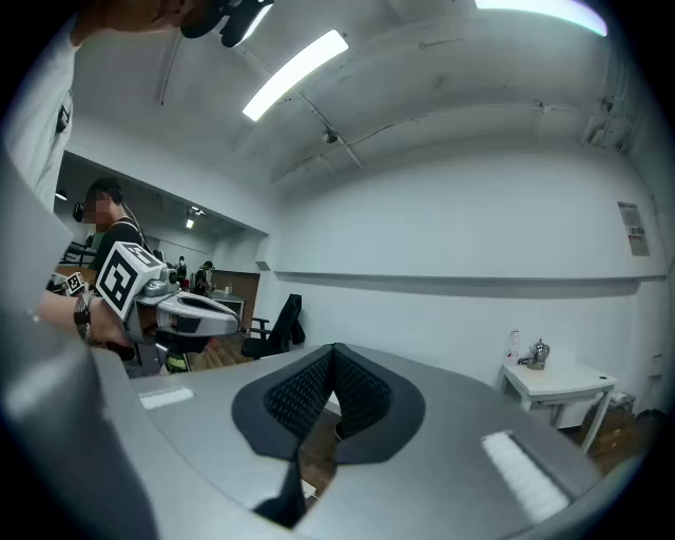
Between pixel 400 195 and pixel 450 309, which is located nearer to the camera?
pixel 450 309

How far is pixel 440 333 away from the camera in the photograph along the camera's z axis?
47.90 inches

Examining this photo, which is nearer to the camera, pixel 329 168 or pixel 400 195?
pixel 400 195

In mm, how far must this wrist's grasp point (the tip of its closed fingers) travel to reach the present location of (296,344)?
2241

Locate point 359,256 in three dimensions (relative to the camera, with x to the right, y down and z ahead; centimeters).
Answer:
(24.1, -11.6, 172.4)

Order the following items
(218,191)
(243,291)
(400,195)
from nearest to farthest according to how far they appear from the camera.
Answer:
(400,195) → (218,191) → (243,291)

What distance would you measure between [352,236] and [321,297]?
896 mm

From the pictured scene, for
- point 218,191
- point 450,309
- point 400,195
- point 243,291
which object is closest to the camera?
point 450,309

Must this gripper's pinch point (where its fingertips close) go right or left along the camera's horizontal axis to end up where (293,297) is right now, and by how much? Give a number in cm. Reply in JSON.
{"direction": "left", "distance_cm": 54.1}

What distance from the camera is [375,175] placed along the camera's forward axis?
184.4cm

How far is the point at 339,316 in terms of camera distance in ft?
6.09

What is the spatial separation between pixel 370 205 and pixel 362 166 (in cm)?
73.8

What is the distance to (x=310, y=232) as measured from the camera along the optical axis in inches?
90.08

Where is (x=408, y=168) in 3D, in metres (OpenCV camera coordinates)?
(0.840, -1.166, 1.596)

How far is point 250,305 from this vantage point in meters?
3.29

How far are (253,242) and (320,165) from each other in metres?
2.45

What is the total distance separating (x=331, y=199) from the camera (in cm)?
219.5

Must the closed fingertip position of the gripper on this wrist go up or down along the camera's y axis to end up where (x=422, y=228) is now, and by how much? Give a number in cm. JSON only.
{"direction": "up", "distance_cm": 42.6}

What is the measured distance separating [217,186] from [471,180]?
128.61 inches

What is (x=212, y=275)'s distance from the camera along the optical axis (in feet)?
17.98

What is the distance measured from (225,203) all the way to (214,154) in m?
0.82

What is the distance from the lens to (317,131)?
1690 mm

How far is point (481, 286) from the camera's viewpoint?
1.10 m

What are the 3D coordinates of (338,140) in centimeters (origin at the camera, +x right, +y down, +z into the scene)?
(1.2, -166.9, 176.8)

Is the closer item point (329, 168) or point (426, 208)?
point (426, 208)

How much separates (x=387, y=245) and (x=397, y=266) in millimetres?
246

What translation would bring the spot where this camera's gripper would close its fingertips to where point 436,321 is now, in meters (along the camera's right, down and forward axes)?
(0.906, 0.437, 1.160)
